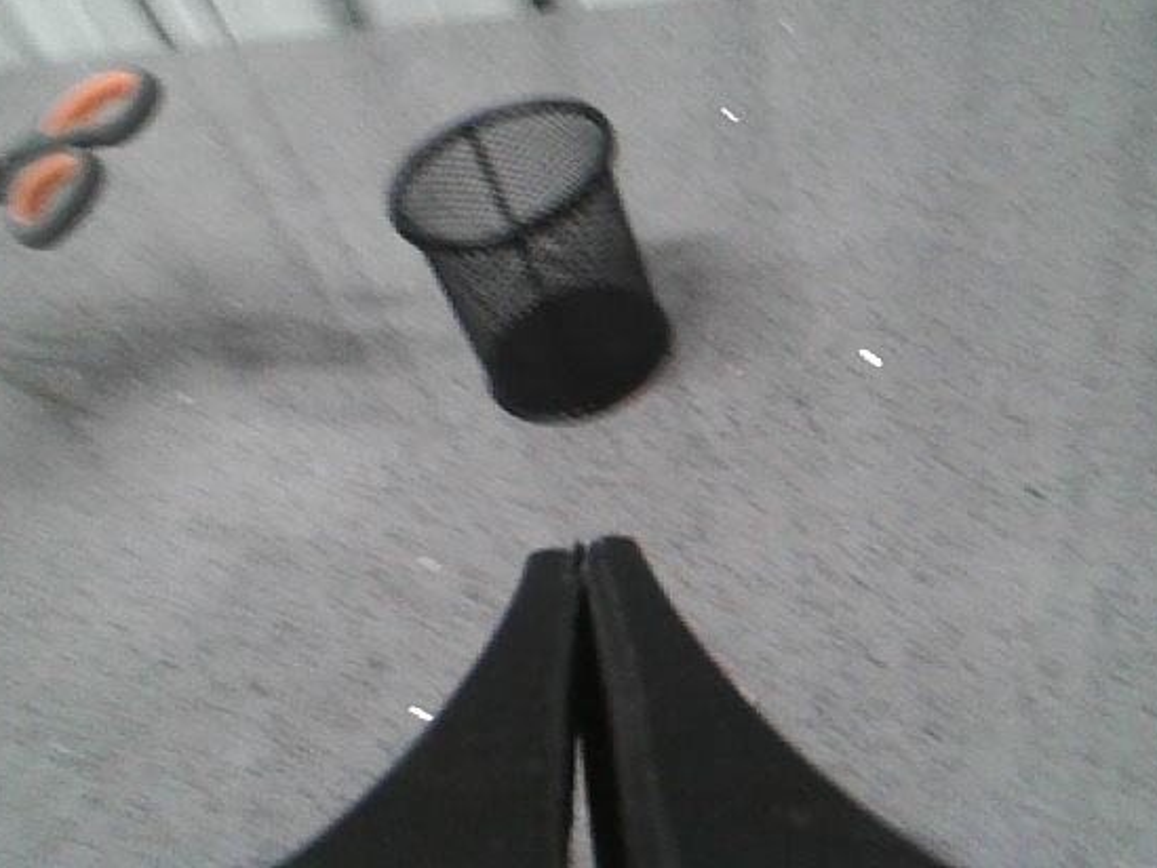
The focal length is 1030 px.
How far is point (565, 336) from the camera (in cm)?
38.6
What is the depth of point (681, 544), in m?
0.353
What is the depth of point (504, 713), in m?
0.079
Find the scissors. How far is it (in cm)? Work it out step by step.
Location: (47, 178)
Endpoints: (6, 225), (146, 71)
Span in the image = sqrt((146 - 6)^2 + (225 - 71)^2) = 208 px
True span ≈ 7.6 cm
Depth = focal length * true span / span in the image = 1030 * 7.6 / 208 = 37.6 cm
